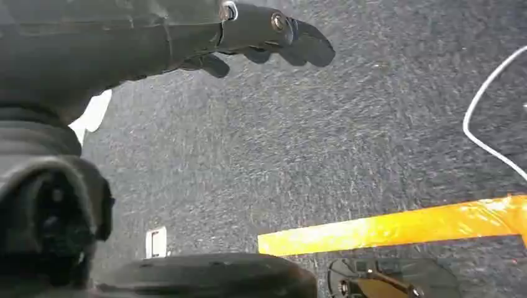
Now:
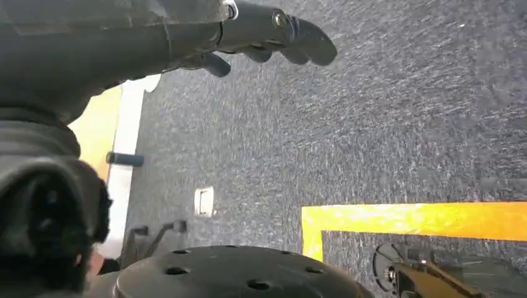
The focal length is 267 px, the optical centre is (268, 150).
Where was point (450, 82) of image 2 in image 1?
[373, 111]
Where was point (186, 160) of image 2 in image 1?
[134, 201]
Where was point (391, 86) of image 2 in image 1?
[327, 116]
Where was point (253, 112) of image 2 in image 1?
[204, 147]
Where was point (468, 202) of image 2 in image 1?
[399, 212]
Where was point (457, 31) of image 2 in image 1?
[374, 70]
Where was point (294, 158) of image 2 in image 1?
[247, 188]
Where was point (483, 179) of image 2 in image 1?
[408, 190]
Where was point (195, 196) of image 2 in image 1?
[146, 238]
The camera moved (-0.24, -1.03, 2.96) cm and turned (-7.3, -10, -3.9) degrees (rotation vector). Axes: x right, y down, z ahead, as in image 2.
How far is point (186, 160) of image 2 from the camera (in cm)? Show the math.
Same point in image 1: (134, 201)
Lens distortion: small
Corrected for the turn = (134, 201) rotated by (7.3, 10, 3.9) degrees = (188, 157)
Shift in y = 157 − 160 = -3 px, too small to triangulate
Depth ≈ 101.0 cm
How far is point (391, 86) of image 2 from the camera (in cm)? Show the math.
Same point in image 1: (327, 116)
Lens distortion: small
Corrected for the turn = (327, 116) rotated by (7.3, 10, 3.9) degrees = (384, 84)
Shift in x = 384 − 391 = -7 px, too small to triangulate
Depth ≈ 55.0 cm
